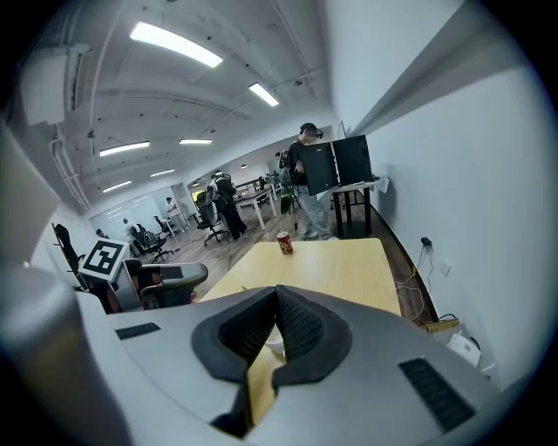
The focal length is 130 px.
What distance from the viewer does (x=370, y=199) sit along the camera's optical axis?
2160mm

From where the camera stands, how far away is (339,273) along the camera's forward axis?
14.84 inches

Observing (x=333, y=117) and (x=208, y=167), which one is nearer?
(x=333, y=117)

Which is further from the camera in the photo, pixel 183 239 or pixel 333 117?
pixel 183 239

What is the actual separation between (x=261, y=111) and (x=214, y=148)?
8.231 feet

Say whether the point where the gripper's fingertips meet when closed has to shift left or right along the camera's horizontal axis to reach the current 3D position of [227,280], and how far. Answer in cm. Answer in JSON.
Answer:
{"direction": "left", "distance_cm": 19.3}

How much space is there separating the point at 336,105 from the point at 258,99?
2259 mm

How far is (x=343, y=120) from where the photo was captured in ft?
7.434

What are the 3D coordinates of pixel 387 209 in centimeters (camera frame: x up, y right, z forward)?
(13.9, 147.3, 144.0)

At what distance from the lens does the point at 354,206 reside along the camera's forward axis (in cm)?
251.6

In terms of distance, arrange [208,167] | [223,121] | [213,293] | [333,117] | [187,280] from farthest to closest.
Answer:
1. [208,167]
2. [223,121]
3. [333,117]
4. [213,293]
5. [187,280]

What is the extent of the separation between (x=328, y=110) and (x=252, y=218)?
4.086 metres

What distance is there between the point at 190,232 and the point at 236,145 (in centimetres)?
383.0

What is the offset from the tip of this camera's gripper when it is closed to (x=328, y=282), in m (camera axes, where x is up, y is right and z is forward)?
(-0.136, 0.163, 0.252)

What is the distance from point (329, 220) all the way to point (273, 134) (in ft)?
12.081

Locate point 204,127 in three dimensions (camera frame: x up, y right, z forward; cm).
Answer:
(335.3, -259.9, 385.1)

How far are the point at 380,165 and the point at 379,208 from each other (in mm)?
671

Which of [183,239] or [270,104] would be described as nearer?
[270,104]

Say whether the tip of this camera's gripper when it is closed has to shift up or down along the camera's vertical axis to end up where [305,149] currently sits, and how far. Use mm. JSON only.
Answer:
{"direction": "up", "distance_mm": 683}

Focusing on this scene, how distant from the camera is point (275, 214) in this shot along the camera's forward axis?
336.1cm

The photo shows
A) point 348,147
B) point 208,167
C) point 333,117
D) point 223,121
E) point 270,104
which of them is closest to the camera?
point 348,147

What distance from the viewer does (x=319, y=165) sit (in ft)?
3.844

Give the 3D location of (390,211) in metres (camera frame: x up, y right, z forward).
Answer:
(0.110, 1.438, 1.360)

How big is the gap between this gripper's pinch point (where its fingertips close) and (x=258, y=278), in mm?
403

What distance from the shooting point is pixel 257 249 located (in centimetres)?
67.6

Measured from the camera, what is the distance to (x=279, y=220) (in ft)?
9.917

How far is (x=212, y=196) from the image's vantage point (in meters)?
2.245
